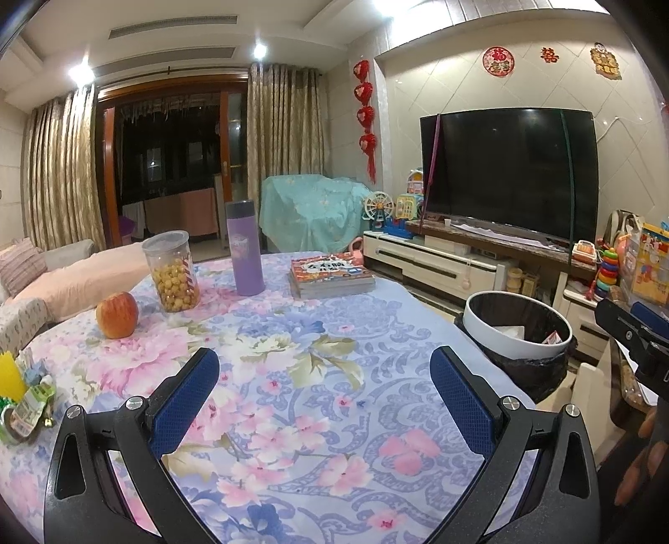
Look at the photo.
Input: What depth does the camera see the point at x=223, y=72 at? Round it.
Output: ~2.04 meters
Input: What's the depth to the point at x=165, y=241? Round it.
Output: ~0.44 meters
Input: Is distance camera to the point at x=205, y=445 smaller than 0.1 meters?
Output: no
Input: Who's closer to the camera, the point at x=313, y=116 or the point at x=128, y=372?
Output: the point at x=128, y=372
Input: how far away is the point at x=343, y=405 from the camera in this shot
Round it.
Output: ~0.24 meters
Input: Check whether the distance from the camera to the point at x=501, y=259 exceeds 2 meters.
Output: no
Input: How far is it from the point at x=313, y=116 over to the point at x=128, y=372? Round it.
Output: ~3.09 meters
